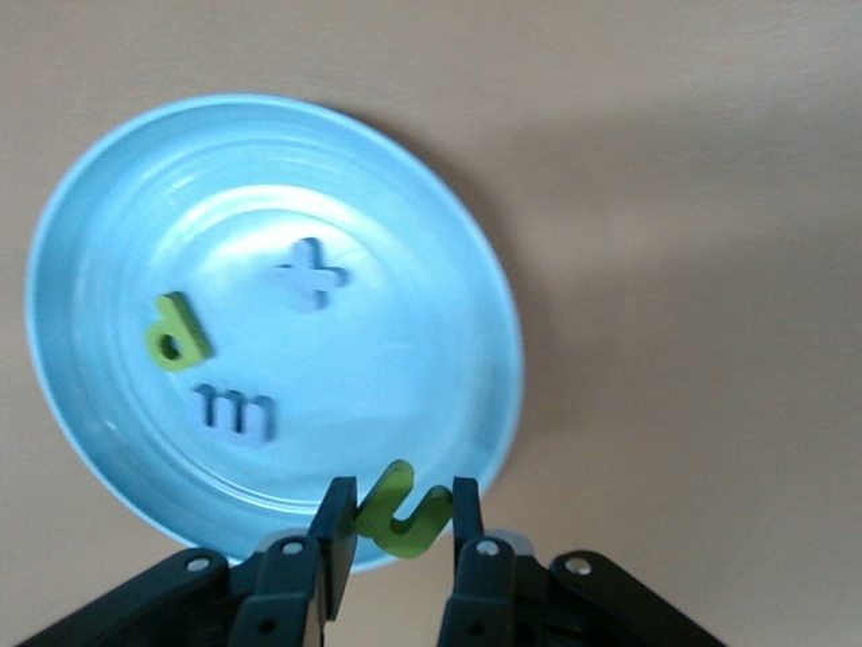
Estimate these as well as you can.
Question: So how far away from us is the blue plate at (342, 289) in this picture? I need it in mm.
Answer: 214 millimetres

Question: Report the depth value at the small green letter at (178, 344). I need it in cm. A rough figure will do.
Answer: 23 centimetres

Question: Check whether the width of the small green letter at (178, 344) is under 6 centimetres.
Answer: Yes

